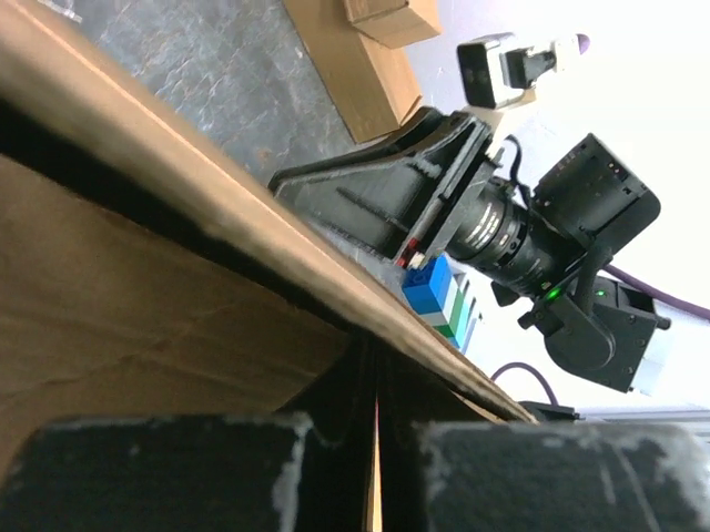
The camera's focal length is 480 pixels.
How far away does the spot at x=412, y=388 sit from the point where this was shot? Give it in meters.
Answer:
0.089 meters
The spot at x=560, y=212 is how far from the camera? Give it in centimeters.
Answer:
31.2 centimeters
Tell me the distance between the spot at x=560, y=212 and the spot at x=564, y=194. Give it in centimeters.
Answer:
1.2 centimeters
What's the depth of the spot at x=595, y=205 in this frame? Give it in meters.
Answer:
0.301 meters
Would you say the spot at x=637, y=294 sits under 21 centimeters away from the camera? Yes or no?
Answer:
no
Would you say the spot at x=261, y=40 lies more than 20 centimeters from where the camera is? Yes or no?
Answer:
yes
